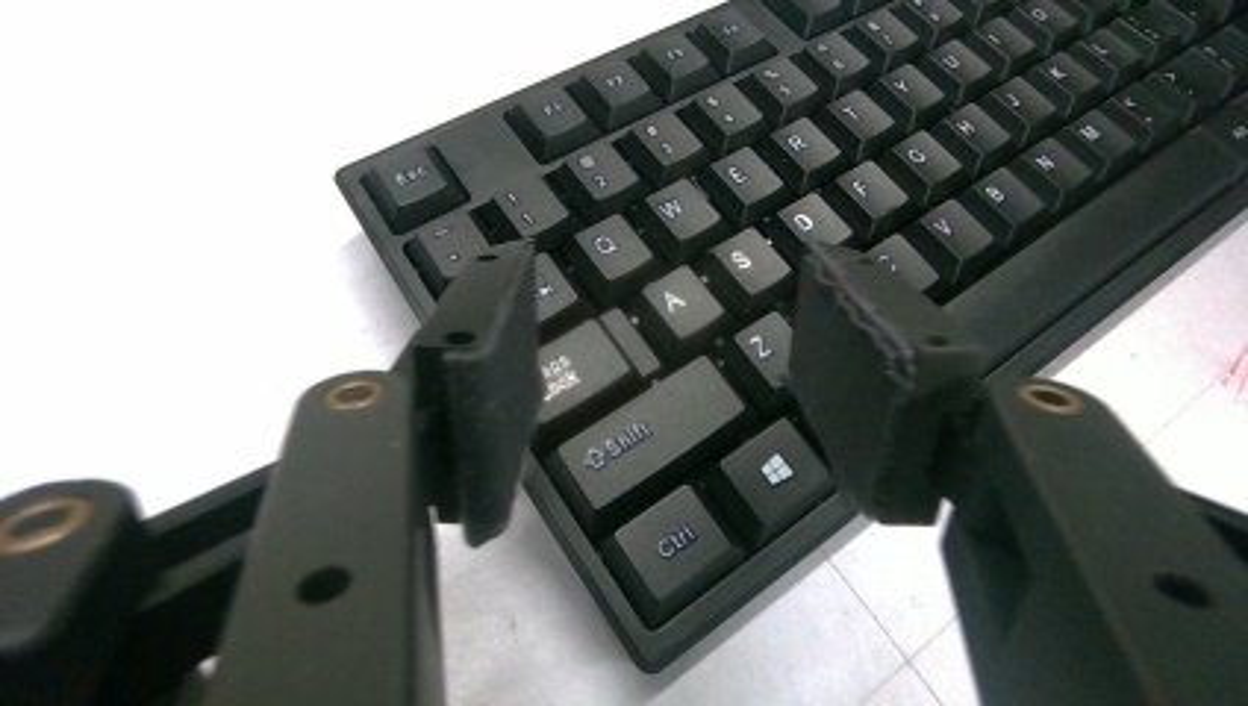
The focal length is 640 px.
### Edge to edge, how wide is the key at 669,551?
20 mm.

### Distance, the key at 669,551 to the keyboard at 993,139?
132 mm.

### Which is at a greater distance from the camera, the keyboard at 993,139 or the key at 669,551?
The keyboard.

